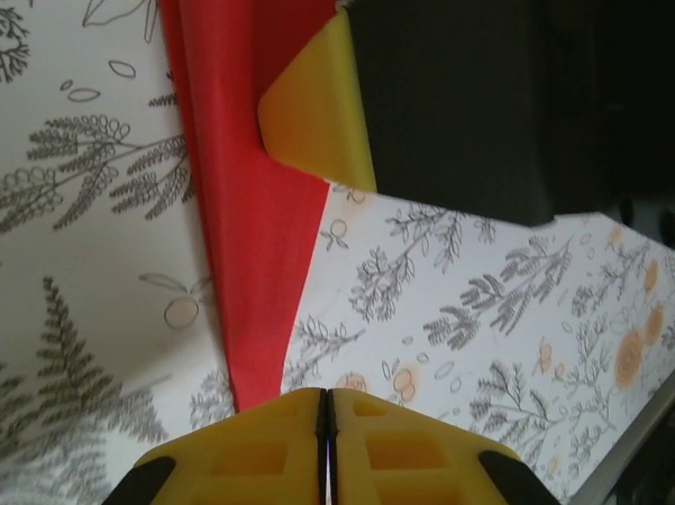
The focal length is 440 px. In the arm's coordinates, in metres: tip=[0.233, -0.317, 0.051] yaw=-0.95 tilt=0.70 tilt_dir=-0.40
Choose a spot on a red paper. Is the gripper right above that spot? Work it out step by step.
Red paper: at (244, 27)
Going straight down, the gripper lands at: (254, 360)
Gap right in the picture ≈ -0.002 m
Gap up in the picture ≈ 0.086 m
Picture right, in the arm's axes = (cos(yaw), sin(yaw)) = (cos(-0.95), sin(-0.95)) = (0.582, -0.813)
Picture up, in the arm's axes = (-sin(yaw), cos(yaw)) = (0.813, 0.582)
Move = gap right · picture right + gap up · picture up = -0.002 · (0.582, -0.813) + 0.086 · (0.813, 0.582) = (0.069, 0.052) m
New position = tip + move = (0.233, -0.317) + (0.069, 0.052) = (0.302, -0.265) m
Distance to move = √(0.069² + 0.052²) = 0.086 m
Lined up (within 0.02 m)? 0.086 ≥ 0.02, so no
